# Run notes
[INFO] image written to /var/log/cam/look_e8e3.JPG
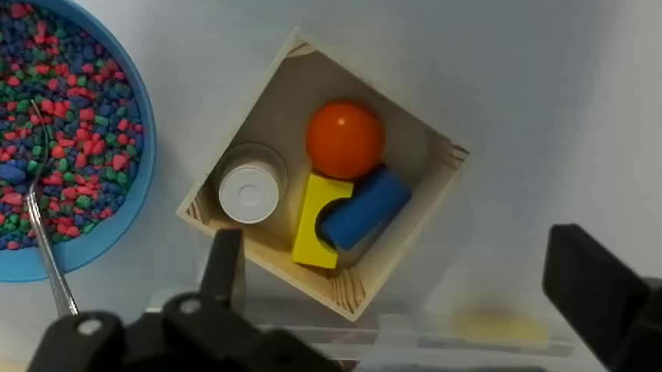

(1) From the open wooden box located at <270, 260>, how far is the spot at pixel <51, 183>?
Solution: 5.9 inches.
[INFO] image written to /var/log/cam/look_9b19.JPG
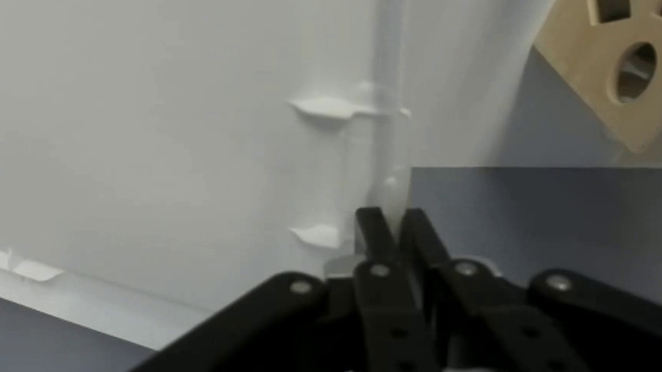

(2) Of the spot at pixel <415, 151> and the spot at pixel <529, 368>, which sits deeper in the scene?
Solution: The spot at pixel <415, 151>.
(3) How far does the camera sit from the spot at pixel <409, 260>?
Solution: 5.8 inches.
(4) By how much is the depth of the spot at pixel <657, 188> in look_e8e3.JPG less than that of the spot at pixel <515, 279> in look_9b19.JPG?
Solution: 3.7 inches.
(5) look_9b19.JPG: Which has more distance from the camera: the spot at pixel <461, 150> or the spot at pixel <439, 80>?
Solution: The spot at pixel <461, 150>.
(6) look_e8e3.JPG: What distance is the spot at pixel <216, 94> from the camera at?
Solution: 14.7 inches.
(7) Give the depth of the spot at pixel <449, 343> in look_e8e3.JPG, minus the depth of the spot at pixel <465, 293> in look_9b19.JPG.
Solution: 12.2 inches.
